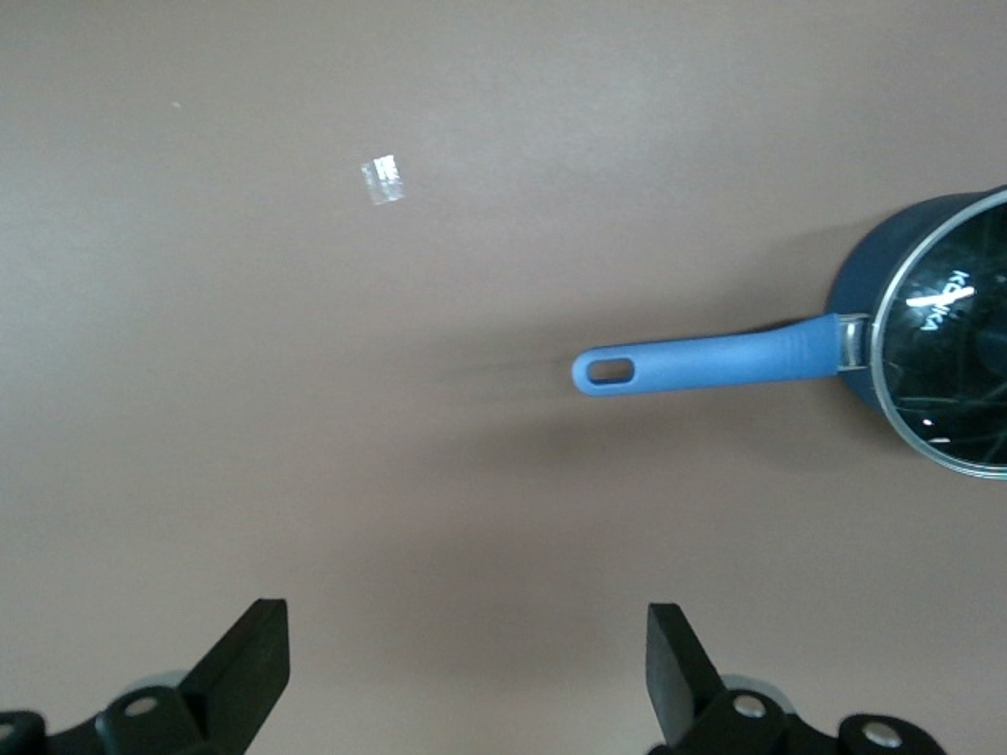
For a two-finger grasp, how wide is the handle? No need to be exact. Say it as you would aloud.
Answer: three centimetres
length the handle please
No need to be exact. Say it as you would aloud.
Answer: eighteen centimetres
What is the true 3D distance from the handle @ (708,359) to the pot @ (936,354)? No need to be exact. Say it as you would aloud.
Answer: fourteen centimetres
